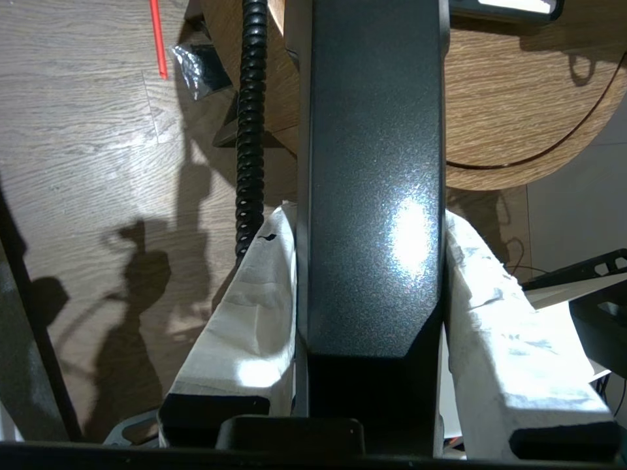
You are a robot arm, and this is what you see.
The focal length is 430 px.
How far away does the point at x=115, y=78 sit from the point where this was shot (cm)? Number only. 76.6
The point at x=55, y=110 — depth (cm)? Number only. 73.7
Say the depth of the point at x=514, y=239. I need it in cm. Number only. 114.2
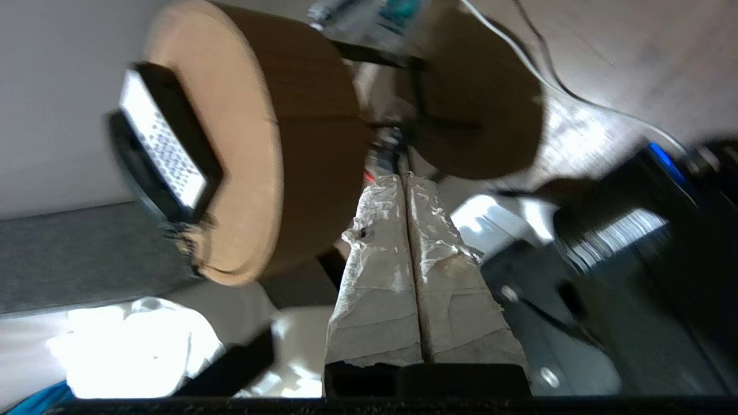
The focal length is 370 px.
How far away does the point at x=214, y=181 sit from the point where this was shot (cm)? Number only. 50.5
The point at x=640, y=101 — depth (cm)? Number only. 68.0
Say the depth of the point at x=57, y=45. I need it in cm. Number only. 53.5
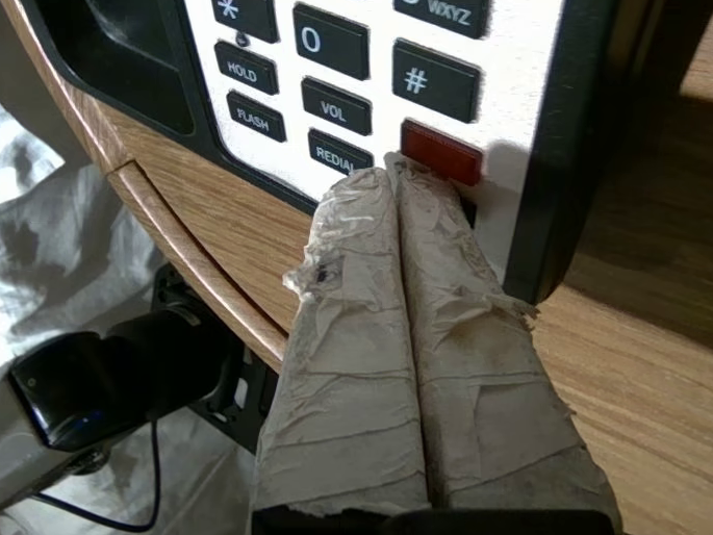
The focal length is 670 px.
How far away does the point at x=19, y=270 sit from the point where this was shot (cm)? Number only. 63.7
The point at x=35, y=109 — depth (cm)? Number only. 53.9
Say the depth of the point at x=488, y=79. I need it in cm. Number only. 10.2
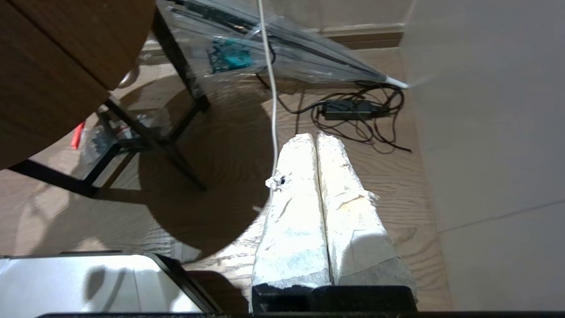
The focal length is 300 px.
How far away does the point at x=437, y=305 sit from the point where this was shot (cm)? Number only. 57.1
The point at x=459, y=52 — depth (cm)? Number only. 47.8
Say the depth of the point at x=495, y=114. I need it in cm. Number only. 39.9
